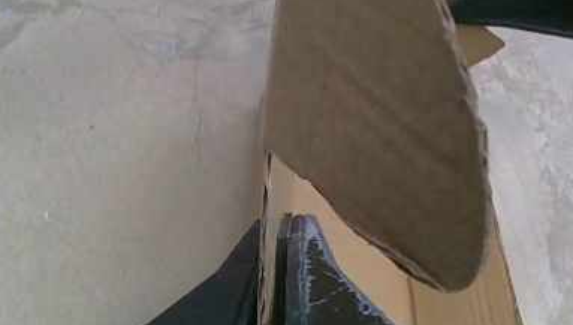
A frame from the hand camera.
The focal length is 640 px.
Estimate how far the point at (217, 240) lies from the point at (50, 319) in the physical scene. In cm, please. Leave out the unit. Answer: 7.4
What's the distance to the point at (26, 217) from the camera position in cm? Leave out the unit. Answer: 23.3
So is the point at (407, 92) further from the camera than 4 cm, would you say? (yes/no) Answer: Yes.
Depth-wise, the point at (50, 319) or the point at (63, 51): which comes first? Answer: point at (50, 319)
So how far is the point at (41, 47) from the point at (15, 265) in cm? Leave out the unit. Answer: 9.6
How much is the distance from the point at (63, 51) to the point at (26, 217) in cm? Leave out the unit. Answer: 7.9
